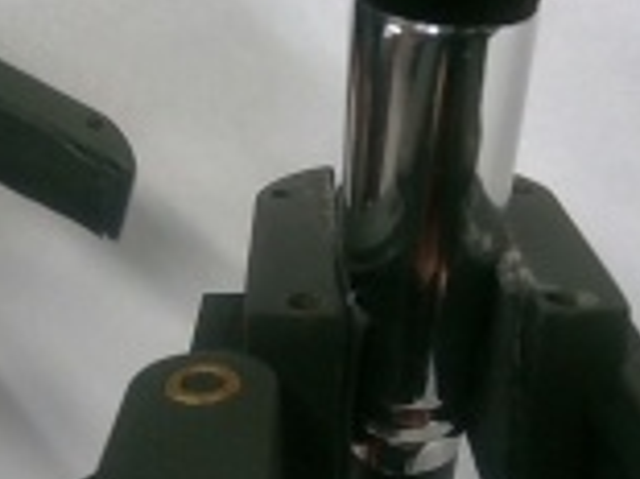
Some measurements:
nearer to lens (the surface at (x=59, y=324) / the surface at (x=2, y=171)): The surface at (x=2, y=171)
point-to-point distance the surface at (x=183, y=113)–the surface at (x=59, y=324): 0.062 m
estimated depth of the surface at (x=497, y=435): 0.087 m
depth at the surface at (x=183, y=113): 0.224 m
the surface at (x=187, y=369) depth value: 0.078 m
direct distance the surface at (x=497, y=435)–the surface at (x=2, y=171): 0.122 m
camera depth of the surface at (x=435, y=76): 0.079 m
